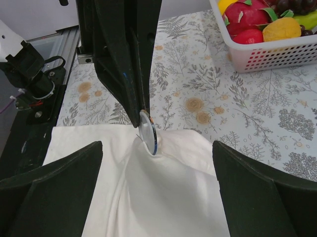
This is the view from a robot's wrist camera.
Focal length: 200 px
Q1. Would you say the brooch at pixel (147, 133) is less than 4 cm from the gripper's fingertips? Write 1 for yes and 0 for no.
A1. 1

